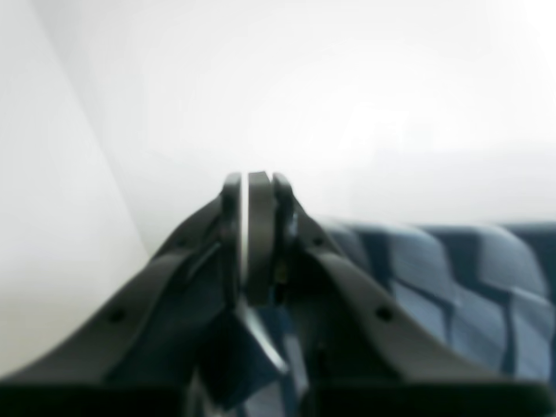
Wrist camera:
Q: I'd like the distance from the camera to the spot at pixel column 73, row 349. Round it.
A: 5 cm
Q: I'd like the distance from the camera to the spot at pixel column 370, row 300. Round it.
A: 7 cm
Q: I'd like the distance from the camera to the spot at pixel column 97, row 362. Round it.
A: 5 cm
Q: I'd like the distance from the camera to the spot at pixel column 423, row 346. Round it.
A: 6 cm
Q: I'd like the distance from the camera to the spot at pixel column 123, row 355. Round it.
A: 5 cm
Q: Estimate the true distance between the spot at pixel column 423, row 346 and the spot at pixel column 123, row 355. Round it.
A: 5 cm
